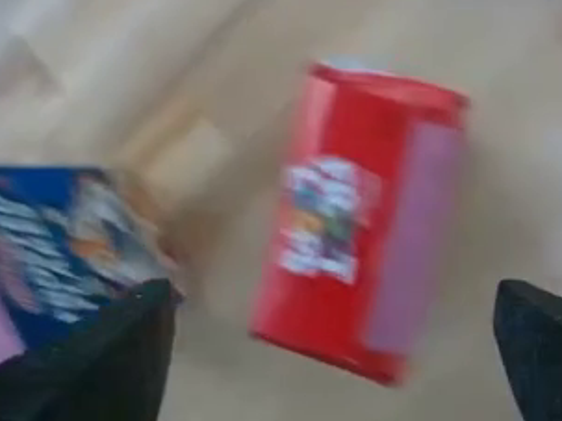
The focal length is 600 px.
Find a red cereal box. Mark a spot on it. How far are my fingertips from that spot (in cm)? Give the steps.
Where the fingertips would meet: pixel (337, 305), depth ≈ 11.0 cm
Red cereal box: pixel (373, 165), depth ≈ 14.1 cm
Ahead = object depth - fingertip depth = 14.1 - 11.0 = 3.1 cm
Right of the fingertips ≈ 1.1 cm
Down from the fingertips ≈ -2.7 cm
Distance = √(ahead² + right² + down²) = √(3.1² + 1.1² + (-2.7)²) = 4.3 cm
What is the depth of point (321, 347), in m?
0.14
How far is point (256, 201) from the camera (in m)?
0.28
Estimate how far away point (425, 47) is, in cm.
25.5
